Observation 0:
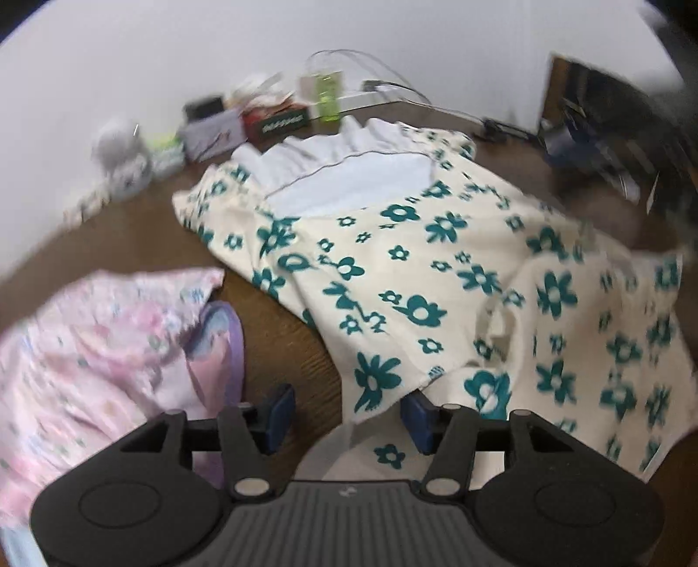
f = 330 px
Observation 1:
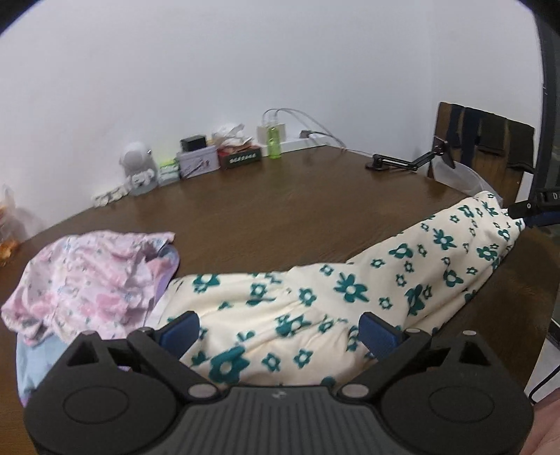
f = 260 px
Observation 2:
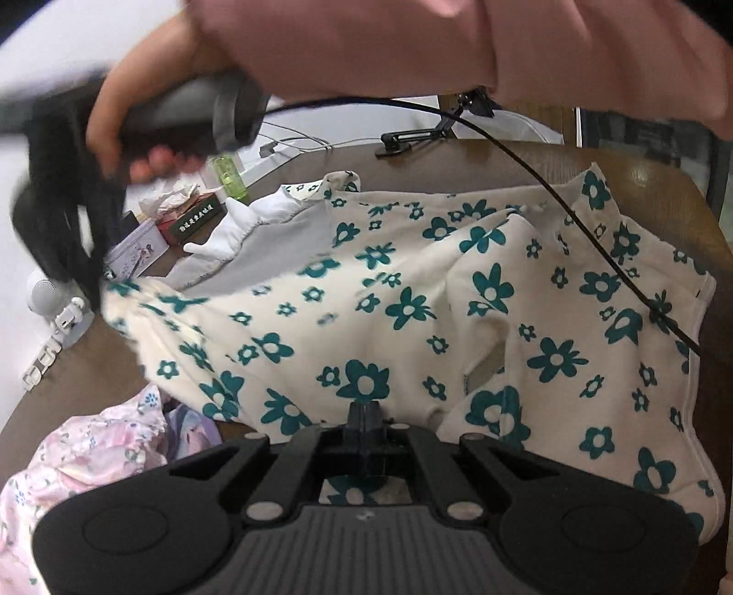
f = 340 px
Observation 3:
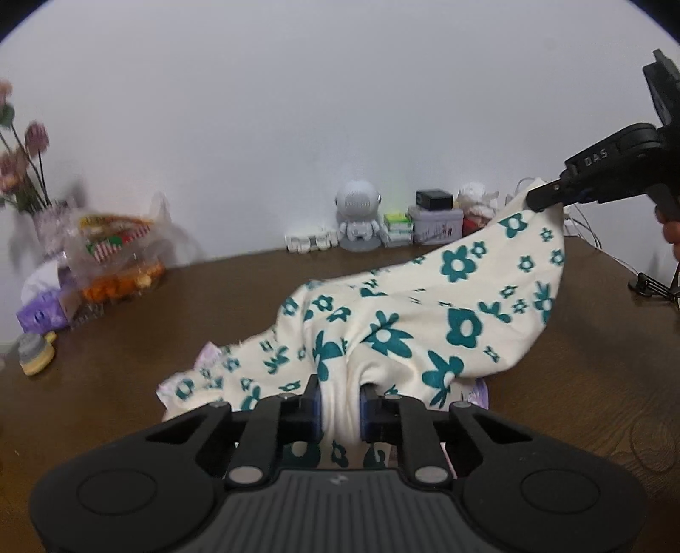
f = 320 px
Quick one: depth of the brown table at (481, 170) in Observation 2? Roughly 36.8 cm.
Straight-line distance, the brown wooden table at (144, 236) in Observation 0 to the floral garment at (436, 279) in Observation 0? ~31.9 cm
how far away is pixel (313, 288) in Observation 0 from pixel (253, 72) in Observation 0 Around 52.4 cm, point to point.
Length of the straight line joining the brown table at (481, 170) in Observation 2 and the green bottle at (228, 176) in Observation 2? They're about 42.4 cm apart.
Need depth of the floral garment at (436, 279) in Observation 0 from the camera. The depth is 22.0 cm.
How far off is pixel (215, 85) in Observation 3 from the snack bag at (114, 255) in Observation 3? My estimate is 37.1 cm.
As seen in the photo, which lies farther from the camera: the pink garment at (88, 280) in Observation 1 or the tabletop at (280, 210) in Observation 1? That's the tabletop.
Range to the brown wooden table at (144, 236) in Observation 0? Estimated at 31.9 cm.
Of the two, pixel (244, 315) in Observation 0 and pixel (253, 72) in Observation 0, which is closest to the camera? Pixel (244, 315) in Observation 0 is nearer the lens.
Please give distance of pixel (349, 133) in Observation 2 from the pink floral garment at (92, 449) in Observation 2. Looks like 92.8 cm.
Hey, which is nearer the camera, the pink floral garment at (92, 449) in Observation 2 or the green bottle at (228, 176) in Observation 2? Closer: the pink floral garment
